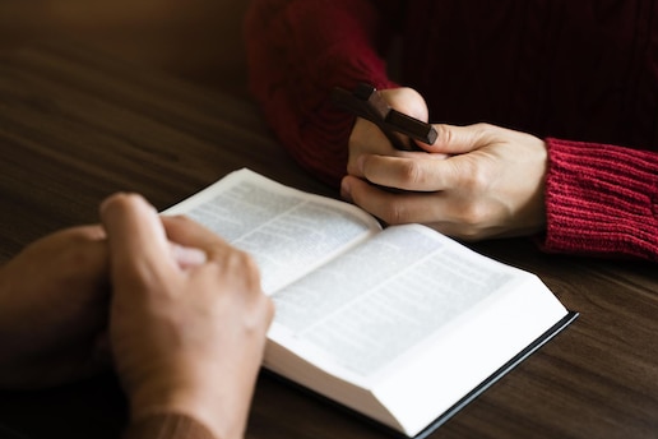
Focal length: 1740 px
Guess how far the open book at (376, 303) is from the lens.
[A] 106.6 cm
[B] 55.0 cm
A
